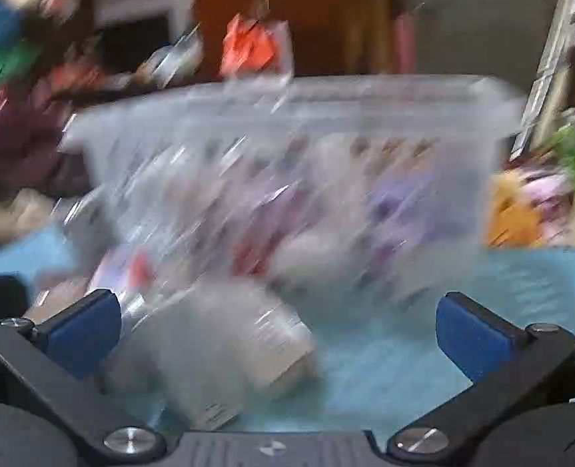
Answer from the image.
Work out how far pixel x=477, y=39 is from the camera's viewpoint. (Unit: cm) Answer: 234.5 cm
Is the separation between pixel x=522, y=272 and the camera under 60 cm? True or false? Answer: true
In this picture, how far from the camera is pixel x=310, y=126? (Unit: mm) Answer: 231 mm
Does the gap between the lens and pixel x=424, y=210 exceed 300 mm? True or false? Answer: false
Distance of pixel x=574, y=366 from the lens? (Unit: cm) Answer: 7.9 cm
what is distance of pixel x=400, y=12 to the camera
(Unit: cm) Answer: 245.8 cm
